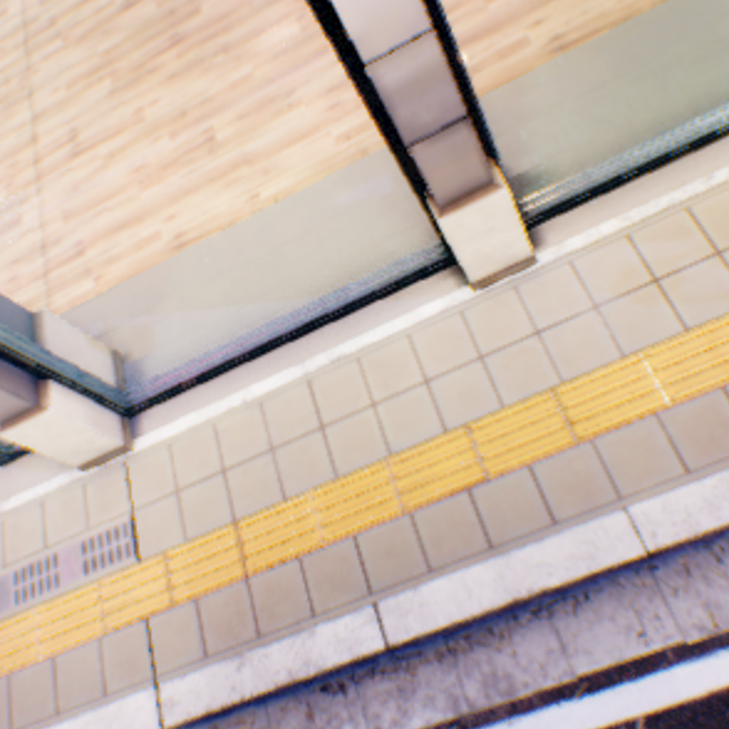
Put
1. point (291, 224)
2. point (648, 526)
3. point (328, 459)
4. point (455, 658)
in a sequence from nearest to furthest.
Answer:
1. point (648, 526)
2. point (455, 658)
3. point (328, 459)
4. point (291, 224)

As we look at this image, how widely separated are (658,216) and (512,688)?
2651mm

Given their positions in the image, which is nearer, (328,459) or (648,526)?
(648,526)

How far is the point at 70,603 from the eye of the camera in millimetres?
5037

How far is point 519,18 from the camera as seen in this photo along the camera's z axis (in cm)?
548

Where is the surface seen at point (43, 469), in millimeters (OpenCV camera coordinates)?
(-2278, 720, 5510)

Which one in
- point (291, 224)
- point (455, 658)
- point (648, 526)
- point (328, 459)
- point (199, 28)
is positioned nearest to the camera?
point (648, 526)

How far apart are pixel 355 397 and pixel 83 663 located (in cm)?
230

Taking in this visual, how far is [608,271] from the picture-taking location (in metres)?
4.59

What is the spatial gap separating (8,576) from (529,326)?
376cm

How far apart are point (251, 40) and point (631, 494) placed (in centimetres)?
464

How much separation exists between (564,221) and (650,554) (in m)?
1.91

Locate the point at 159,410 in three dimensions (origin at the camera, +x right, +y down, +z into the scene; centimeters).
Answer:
(-141, 29, 534)

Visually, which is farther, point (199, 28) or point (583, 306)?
point (199, 28)

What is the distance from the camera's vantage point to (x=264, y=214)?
5645 millimetres

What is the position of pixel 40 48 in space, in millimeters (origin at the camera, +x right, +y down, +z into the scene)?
(-3276, -3205, 7488)

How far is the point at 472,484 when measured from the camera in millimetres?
4427

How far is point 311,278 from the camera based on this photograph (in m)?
5.29

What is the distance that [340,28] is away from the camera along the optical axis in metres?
3.14

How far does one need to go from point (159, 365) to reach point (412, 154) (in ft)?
8.68

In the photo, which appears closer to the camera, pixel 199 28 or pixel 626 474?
pixel 626 474

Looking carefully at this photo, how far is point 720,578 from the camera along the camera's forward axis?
4068mm

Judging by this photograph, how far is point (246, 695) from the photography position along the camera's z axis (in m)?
4.45
